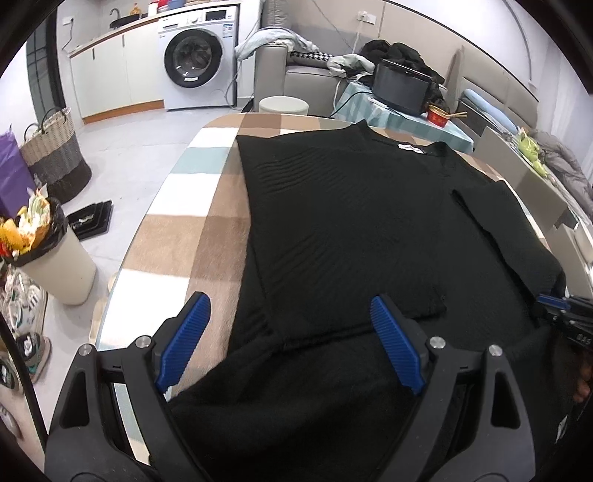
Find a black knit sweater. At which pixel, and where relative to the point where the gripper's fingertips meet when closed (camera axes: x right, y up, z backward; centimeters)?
(352, 208), offset (6.9, 6.4, -11.2)

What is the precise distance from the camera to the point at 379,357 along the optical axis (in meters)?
0.141

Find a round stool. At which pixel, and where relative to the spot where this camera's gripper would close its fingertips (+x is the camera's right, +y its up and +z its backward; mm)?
(284, 106), offset (-31, 773, -1036)

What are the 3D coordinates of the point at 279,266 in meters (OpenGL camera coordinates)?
(-0.008, -0.025, -0.182)

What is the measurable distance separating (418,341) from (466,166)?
49.2cm

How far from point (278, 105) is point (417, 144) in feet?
3.226

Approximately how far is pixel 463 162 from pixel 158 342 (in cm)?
56.8

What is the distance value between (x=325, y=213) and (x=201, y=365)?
7.09 inches

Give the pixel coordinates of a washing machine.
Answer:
[196,63]

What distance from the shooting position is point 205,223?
22.7cm

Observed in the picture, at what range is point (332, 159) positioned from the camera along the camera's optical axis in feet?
0.990

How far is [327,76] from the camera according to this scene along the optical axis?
1.307 metres

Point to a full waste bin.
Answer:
[56, 267]

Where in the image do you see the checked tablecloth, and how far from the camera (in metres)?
[193,230], 0.220 metres

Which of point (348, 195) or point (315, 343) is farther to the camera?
point (348, 195)

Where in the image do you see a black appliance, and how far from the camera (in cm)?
[400, 89], 82.5 cm

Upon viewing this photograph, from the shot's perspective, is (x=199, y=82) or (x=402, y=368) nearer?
(x=402, y=368)

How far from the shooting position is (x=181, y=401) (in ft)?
0.336

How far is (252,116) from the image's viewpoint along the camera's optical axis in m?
0.415

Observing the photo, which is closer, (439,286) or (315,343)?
(315,343)

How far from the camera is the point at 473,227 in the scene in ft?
0.839

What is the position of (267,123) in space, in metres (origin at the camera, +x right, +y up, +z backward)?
(-0.041, 0.211, -0.395)

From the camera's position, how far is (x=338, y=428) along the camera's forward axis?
0.318 feet
